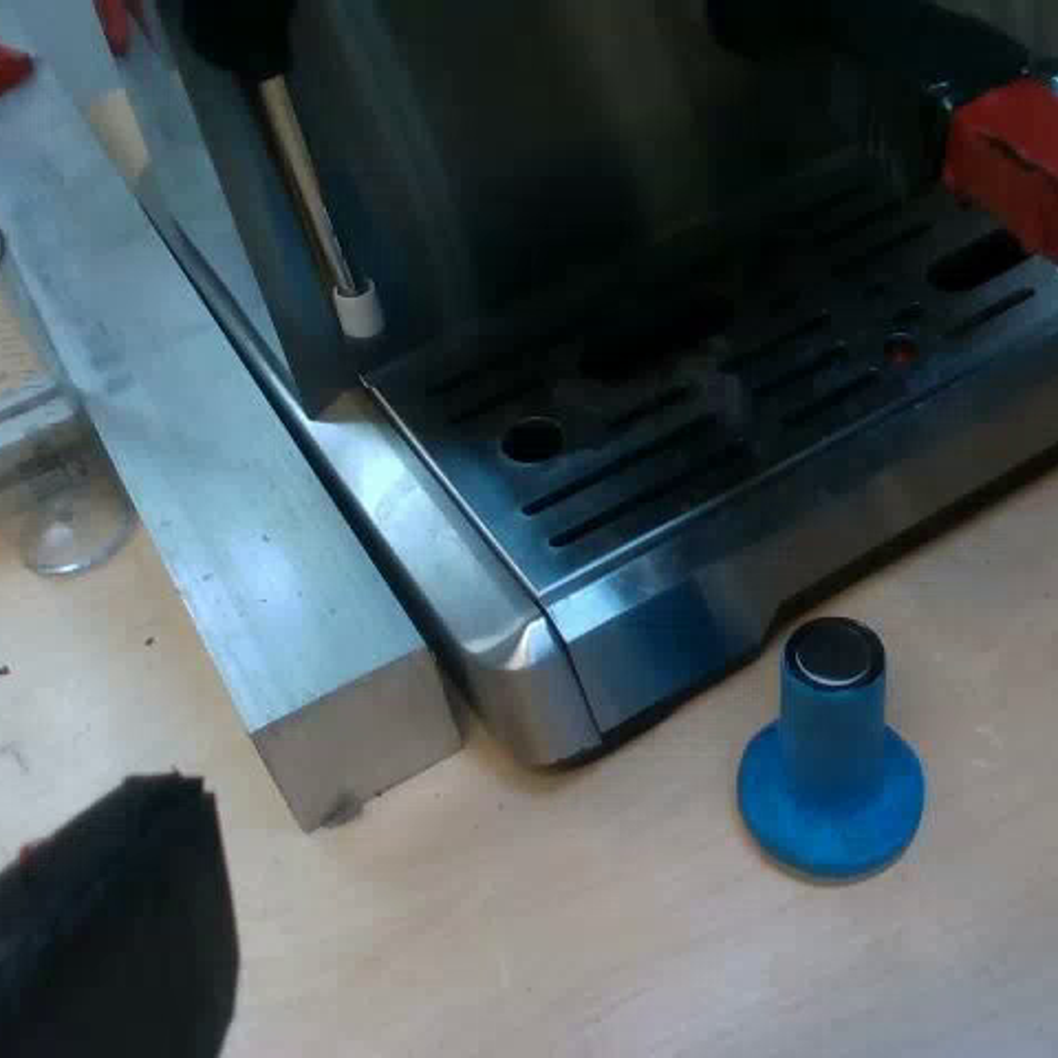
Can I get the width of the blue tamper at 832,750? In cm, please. I'd put it at 4.6 centimetres.
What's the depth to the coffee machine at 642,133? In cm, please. The coffee machine at 642,133 sits about 42.4 centimetres away.
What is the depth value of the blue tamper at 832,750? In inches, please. I'd estimate 13.0 inches.
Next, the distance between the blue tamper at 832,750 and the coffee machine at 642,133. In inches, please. Roughly 8.3 inches in a straight line.
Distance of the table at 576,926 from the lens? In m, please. Roughly 0.356 metres.
